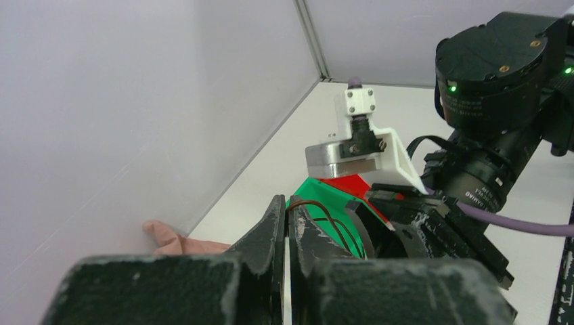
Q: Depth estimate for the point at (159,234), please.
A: About 67.9 cm from the camera.
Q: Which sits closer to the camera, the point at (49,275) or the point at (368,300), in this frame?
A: The point at (368,300) is closer.
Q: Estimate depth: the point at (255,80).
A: The point at (255,80) sits about 86.4 cm away.
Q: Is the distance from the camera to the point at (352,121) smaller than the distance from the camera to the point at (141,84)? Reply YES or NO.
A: YES
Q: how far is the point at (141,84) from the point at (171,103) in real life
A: They're about 7.8 cm apart.
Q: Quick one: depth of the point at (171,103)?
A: It's about 68.8 cm away.
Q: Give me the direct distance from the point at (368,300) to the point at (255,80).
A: My estimate is 88.1 cm.
